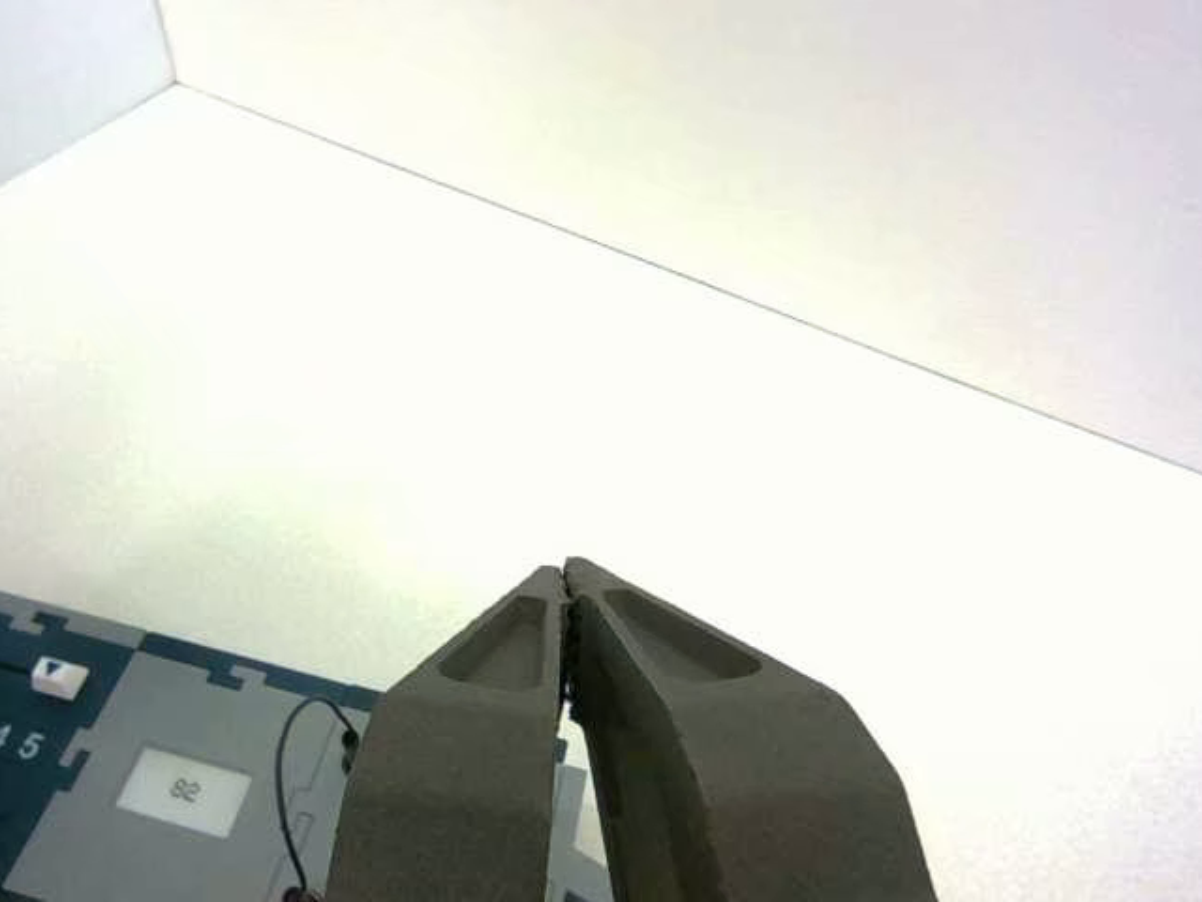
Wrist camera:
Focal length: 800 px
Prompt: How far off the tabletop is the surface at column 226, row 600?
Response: Roughly 0.0 cm

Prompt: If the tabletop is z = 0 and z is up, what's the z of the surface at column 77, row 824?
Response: Roughly 8.8 cm

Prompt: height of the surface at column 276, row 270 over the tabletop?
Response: Roughly 0.0 cm

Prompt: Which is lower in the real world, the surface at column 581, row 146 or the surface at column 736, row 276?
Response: The surface at column 736, row 276

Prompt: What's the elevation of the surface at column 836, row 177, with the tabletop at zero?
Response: Roughly 12.0 cm

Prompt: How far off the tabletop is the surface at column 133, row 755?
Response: Roughly 8.7 cm

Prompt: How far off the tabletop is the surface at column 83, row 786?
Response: Roughly 8.8 cm

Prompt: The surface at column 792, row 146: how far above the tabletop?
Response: Roughly 13.1 cm

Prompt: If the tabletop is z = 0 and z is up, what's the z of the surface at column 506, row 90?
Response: Roughly 10.3 cm

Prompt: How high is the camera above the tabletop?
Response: Roughly 43.2 cm

